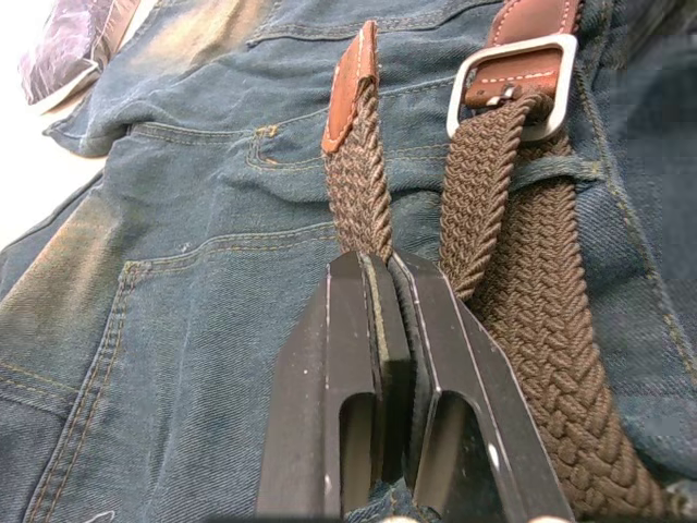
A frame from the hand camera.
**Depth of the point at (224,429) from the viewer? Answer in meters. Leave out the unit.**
0.178

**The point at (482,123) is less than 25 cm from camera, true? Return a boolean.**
True

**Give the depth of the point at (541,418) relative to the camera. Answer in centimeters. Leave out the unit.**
8.8

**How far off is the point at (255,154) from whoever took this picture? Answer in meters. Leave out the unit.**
0.261

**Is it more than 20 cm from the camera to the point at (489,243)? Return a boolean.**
False

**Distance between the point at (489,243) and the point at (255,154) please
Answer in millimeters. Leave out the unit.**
184

